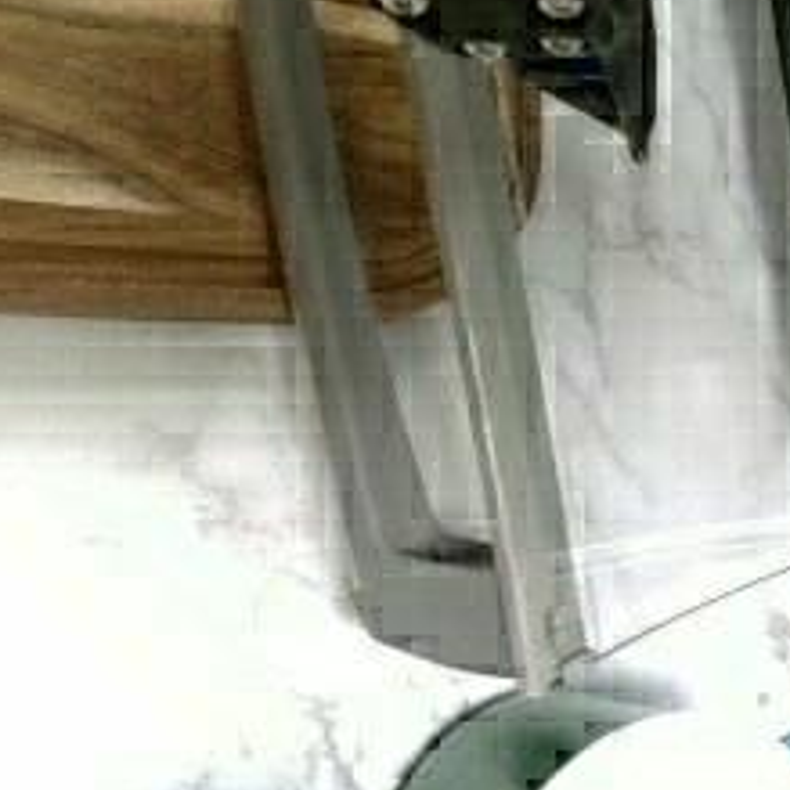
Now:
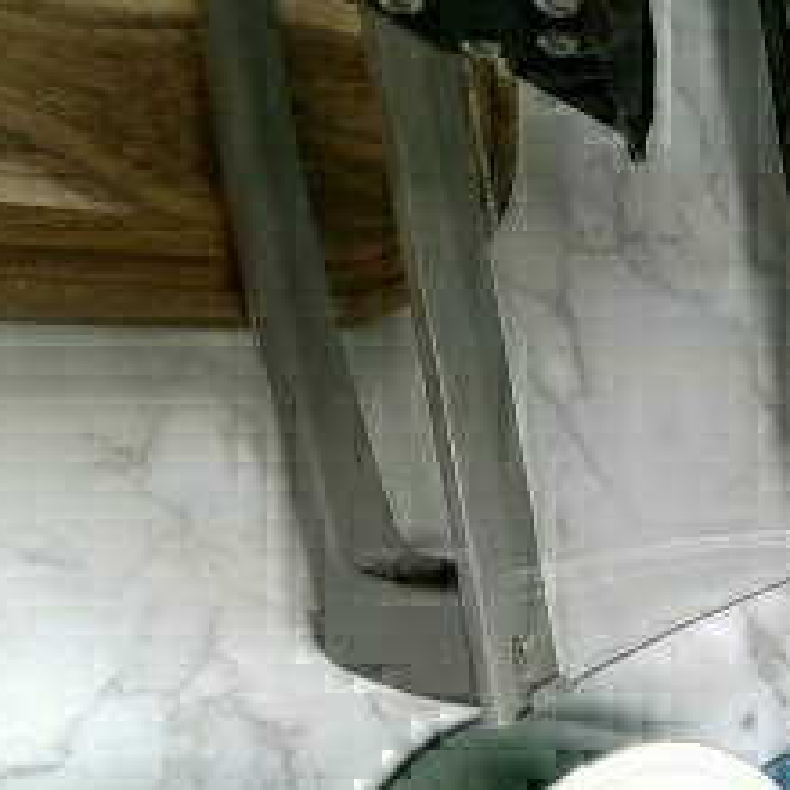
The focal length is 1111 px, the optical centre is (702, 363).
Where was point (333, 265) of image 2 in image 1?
[370, 262]
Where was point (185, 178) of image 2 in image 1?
[231, 181]
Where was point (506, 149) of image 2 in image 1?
[532, 151]
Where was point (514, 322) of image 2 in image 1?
[538, 317]
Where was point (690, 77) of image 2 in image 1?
[706, 80]
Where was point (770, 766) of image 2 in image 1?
[786, 740]
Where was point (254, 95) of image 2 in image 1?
[296, 102]
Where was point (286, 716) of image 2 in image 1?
[327, 690]
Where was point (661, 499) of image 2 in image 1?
[679, 486]
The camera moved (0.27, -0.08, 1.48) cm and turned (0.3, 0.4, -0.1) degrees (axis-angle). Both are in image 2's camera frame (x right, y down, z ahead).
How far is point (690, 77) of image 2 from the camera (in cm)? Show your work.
In image 1: (706, 80)
Lens distortion: small
Without the rotation = (706, 80) rotated by (-0.3, -0.4, 0.1) degrees = (699, 86)
Shift in x = 699 - 690 = 9 px, too small to triangulate
Estimated depth: about 37.8 cm
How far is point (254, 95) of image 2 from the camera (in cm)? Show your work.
In image 1: (296, 102)
Lens distortion: small
Without the rotation = (296, 102) rotated by (-0.3, -0.4, 0.1) degrees = (288, 107)
Shift in x = 288 - 254 = 34 px
Pixels from centre = 288 - 702 = -414 px
Depth = (focal length * move right - pixels from centre * move ahead) / shift = (1111 * 0.27 - (-414) * 1.48) / 34 = (299.97 - (-612.72)) / 34 = 912.69 / 34 = 26.8 cm
